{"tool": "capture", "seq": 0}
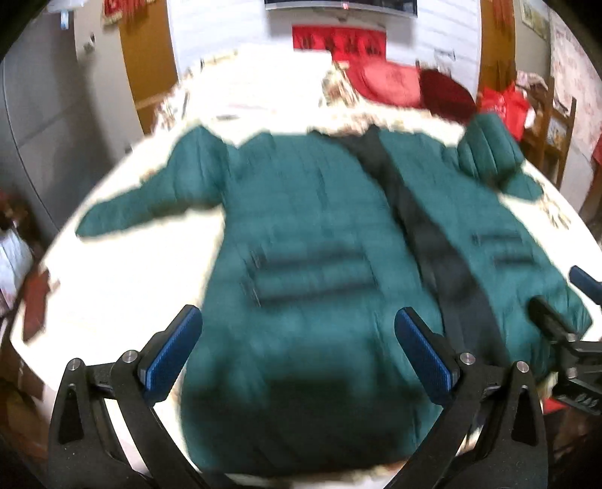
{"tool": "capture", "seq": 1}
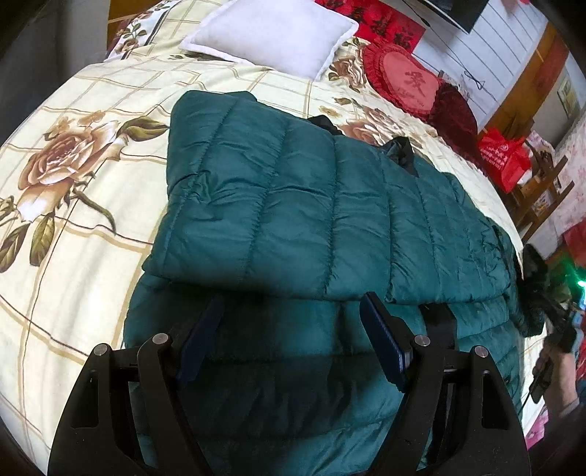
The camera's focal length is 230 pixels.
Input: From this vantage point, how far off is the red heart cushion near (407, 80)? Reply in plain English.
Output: The red heart cushion near (407, 80) lies at roughly 66.4 centimeters from the camera.
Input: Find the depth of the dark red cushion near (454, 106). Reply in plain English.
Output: The range from the camera to the dark red cushion near (454, 106) is 73.4 centimeters.
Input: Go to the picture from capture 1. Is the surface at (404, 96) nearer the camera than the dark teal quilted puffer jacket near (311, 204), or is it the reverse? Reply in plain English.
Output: Of the surface at (404, 96) and the dark teal quilted puffer jacket near (311, 204), the shallower in depth is the dark teal quilted puffer jacket near (311, 204).
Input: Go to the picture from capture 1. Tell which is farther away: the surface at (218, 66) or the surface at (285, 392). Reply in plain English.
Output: Between the surface at (218, 66) and the surface at (285, 392), the more distant from the lens is the surface at (218, 66).
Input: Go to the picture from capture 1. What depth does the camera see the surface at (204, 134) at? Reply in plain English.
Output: The depth of the surface at (204, 134) is 14.2 centimeters.
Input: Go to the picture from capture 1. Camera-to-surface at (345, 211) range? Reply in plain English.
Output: The surface at (345, 211) lies at roughly 15.0 centimeters from the camera.
